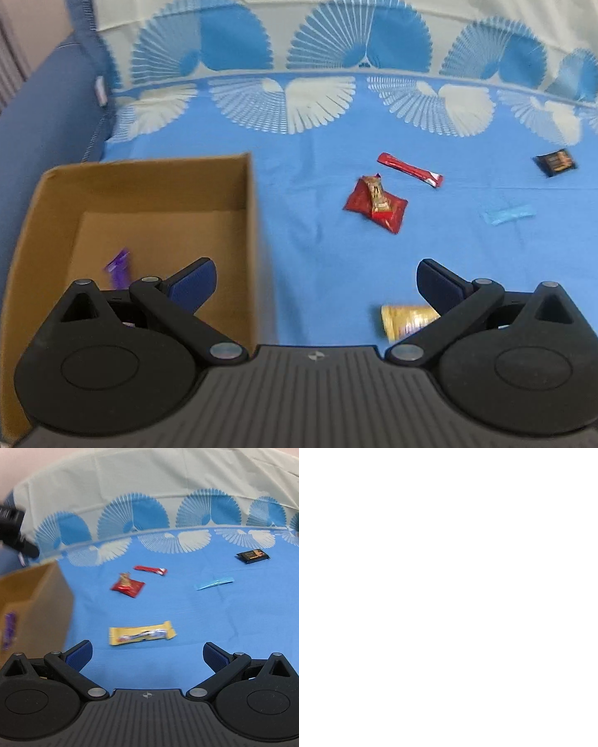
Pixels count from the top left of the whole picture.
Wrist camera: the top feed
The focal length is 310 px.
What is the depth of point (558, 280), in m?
0.346
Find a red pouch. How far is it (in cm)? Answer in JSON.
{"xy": [396, 218], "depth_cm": 40.3}
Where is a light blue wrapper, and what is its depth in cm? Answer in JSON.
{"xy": [508, 214], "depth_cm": 41.3}
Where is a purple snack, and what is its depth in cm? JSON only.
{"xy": [118, 268], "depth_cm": 28.6}
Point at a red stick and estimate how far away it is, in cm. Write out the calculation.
Position in the image: (411, 170)
Endpoints: (378, 157), (441, 183)
Size in the image = √((441 − 378)² + (183 − 157)²) = 68 px
Physical size ≈ 10.4 cm
Depth = focal length × physical size ÷ size in the image = 310 × 10.4 ÷ 68 = 47.4 cm
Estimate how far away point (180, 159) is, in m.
0.293
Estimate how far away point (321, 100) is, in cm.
52.7
